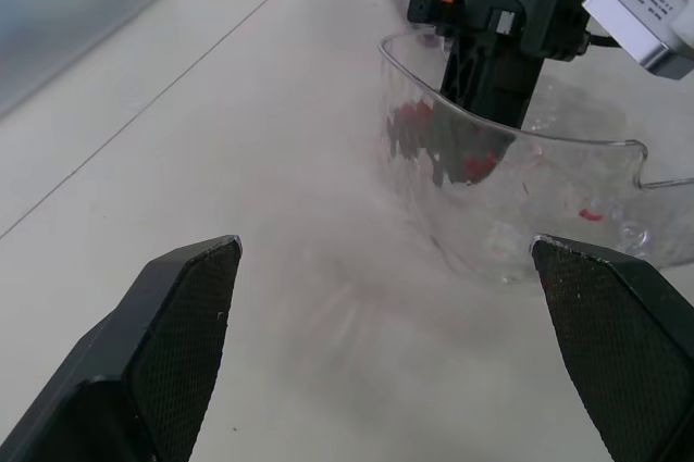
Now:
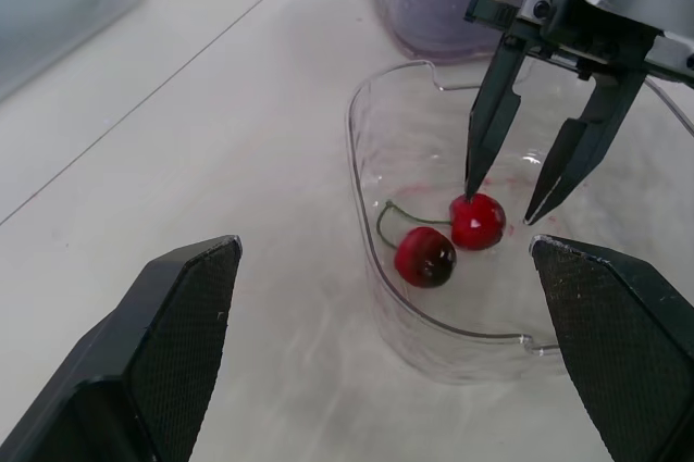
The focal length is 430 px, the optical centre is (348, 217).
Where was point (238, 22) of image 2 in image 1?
[259, 8]
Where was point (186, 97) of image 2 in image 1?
[210, 81]
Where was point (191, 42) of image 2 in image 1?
[215, 29]
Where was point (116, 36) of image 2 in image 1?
[146, 23]
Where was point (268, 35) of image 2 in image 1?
[287, 21]
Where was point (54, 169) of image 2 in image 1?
[92, 147]
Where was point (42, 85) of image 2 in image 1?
[80, 70]
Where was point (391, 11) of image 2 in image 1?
out of view
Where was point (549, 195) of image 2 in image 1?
moved
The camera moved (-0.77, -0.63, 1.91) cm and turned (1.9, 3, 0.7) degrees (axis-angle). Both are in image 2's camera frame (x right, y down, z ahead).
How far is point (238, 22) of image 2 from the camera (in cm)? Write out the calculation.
In image 1: (259, 8)
Lens distortion: small
Without the rotation = (259, 8) rotated by (-1.9, -3, -0.7) degrees = (234, 24)
Disparity in x = 234 - 238 = -4 px, too small to triangulate
Depth by eye ≈ 37.8 cm
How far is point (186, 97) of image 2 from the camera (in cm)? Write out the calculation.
In image 1: (210, 81)
Lens distortion: small
Without the rotation = (210, 81) rotated by (-1.9, -3, -0.7) degrees = (185, 96)
Disparity in x = 185 - 186 = -1 px, too small to triangulate
Depth by eye ≈ 32.2 cm
